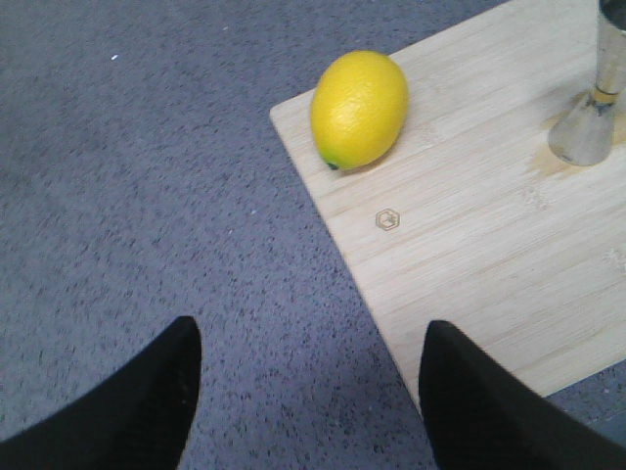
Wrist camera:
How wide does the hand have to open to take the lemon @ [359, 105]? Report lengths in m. Approx. 0.065 m
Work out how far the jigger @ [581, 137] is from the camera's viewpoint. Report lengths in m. Approx. 0.325 m
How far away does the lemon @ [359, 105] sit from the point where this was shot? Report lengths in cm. Approx. 31.5 cm
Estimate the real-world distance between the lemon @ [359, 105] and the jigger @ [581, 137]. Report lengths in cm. Approx. 15.1 cm
